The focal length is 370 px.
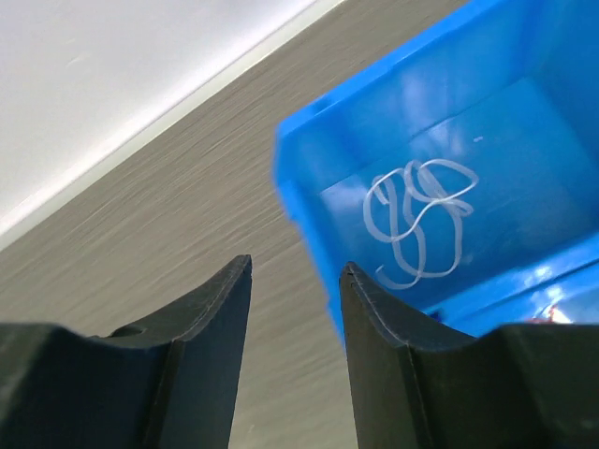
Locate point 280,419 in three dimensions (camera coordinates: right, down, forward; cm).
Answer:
(-1.8, 16.9, 31.6)

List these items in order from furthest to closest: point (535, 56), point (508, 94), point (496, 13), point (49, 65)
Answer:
point (49, 65)
point (508, 94)
point (535, 56)
point (496, 13)

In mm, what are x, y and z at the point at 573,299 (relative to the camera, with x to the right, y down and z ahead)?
(186, 52, 247)

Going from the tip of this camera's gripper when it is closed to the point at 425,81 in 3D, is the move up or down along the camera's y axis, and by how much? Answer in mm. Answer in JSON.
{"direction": "up", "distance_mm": 114}

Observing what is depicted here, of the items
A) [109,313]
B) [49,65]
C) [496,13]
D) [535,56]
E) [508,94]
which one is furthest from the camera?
[109,313]

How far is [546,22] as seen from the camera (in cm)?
23.1

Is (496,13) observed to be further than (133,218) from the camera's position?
No

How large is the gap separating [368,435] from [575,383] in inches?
2.78

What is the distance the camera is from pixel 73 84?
14.41 inches

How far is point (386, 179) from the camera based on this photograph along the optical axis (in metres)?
0.315

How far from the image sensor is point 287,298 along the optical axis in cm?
33.2

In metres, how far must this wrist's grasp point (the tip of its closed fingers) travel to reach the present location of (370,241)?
0.174

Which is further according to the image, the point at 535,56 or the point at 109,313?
the point at 109,313

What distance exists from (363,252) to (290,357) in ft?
0.371

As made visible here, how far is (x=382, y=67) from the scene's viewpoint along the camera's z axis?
0.221m

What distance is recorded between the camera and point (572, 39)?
228 mm

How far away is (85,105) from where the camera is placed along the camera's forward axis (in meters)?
0.393

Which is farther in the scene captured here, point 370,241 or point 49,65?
point 49,65

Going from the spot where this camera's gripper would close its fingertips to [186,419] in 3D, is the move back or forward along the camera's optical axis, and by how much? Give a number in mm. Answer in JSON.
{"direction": "back", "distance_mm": 79}

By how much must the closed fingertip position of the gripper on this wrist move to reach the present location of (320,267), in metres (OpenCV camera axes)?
(0.017, 0.014, 0.121)

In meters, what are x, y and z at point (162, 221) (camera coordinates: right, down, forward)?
(-0.153, -0.003, 0.403)

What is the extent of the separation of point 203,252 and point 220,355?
0.292m

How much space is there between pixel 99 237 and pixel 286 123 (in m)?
0.314

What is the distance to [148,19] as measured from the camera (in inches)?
13.38

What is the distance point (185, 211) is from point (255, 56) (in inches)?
7.37

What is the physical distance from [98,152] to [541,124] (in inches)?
18.63

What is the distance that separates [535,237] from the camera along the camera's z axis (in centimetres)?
26.8
